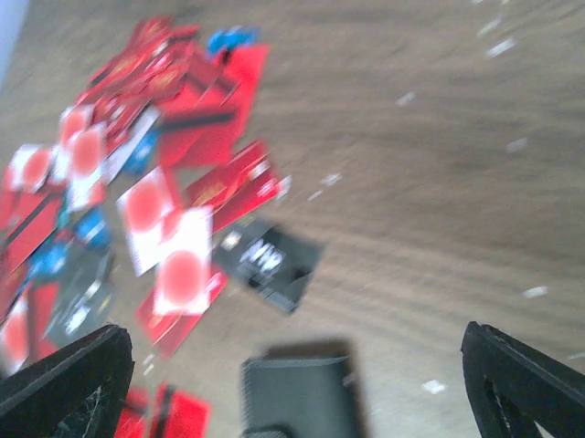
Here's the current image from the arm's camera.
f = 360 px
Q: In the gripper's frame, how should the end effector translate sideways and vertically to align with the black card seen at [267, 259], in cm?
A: left 2.1 cm, down 7.0 cm
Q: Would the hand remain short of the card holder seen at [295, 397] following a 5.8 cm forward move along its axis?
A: yes
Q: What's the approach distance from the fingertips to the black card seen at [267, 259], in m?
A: 0.159 m
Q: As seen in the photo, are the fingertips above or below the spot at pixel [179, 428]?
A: above
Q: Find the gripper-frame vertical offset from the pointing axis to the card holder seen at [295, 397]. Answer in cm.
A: down 13.0 cm
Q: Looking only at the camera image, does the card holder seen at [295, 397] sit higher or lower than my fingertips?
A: lower
